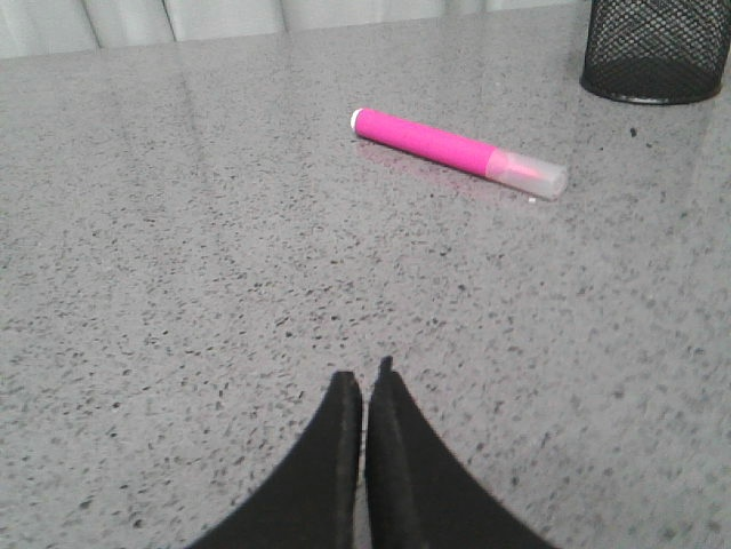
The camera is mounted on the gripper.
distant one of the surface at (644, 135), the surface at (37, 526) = surface at (644, 135)
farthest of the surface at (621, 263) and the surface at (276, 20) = surface at (276, 20)
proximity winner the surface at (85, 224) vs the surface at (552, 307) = surface at (552, 307)
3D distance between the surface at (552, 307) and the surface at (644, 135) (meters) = 0.155
